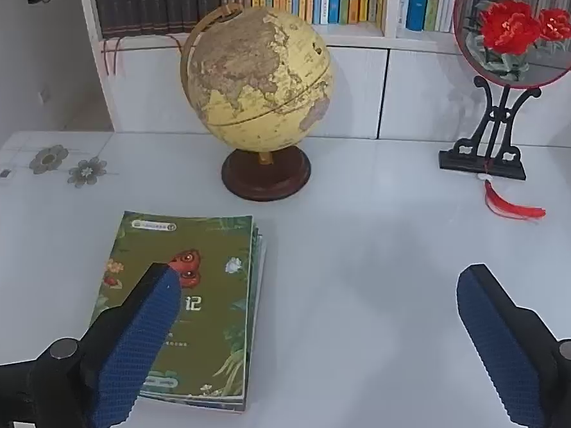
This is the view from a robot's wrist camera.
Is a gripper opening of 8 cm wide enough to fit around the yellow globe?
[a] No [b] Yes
a
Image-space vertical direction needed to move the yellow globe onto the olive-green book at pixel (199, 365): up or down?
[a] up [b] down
b
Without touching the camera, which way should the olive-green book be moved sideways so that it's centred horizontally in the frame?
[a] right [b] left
a
